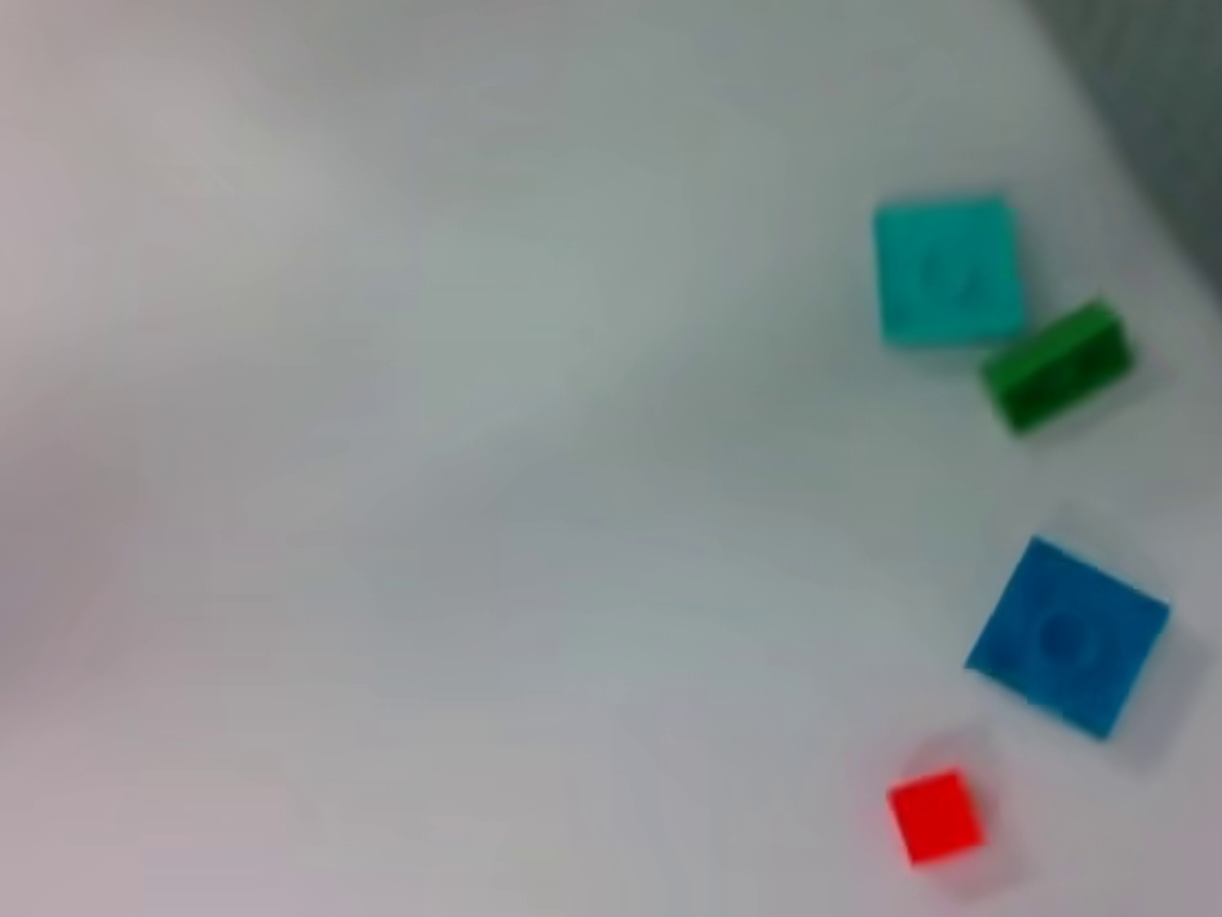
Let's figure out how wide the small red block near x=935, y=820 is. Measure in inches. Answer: about 0.7 in
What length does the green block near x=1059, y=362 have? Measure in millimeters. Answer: about 32 mm
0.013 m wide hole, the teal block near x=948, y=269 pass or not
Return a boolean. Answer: false
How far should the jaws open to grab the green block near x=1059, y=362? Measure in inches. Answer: about 0.7 in
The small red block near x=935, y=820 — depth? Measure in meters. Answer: about 0.277 m
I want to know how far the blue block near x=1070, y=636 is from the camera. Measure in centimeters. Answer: about 28.1 cm
